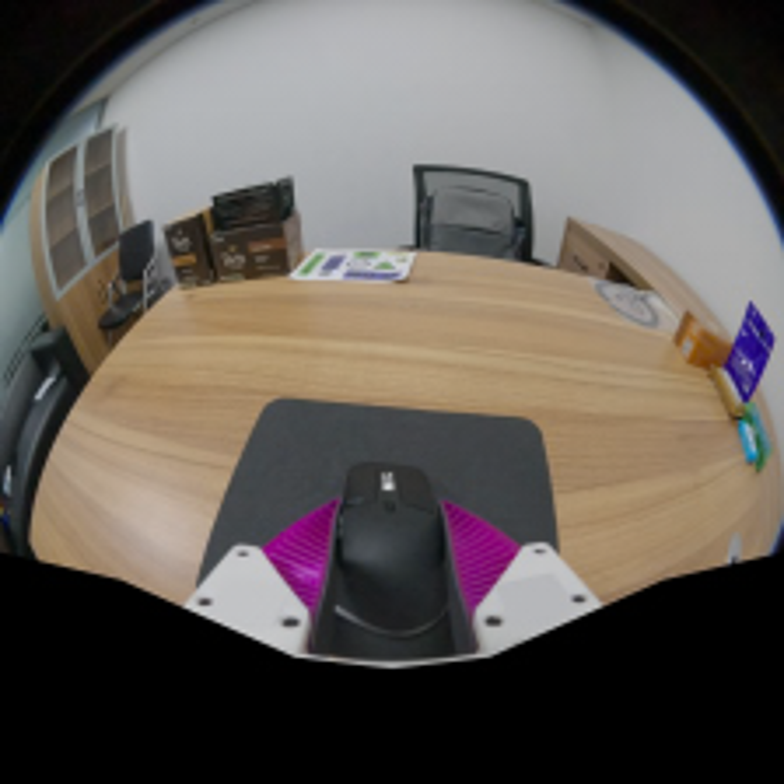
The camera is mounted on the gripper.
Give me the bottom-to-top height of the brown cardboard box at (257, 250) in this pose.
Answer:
9.1 cm
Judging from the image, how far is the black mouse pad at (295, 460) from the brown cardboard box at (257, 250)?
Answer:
39.0 cm
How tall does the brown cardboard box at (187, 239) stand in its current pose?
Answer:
13.8 cm
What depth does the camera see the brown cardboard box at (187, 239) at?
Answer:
40.7 cm
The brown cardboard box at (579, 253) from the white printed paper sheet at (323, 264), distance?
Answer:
106.2 cm
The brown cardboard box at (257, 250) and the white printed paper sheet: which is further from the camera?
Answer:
The white printed paper sheet
